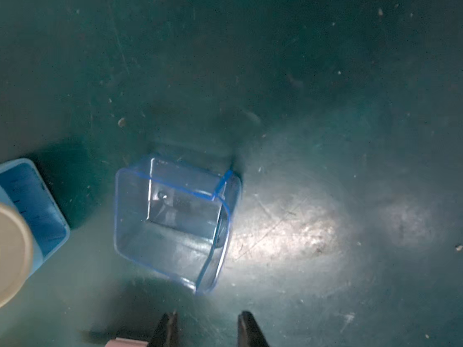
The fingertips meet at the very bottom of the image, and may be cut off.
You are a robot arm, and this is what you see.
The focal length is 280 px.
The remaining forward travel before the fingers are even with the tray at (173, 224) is 3.1 in.
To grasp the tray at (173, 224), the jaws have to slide left.
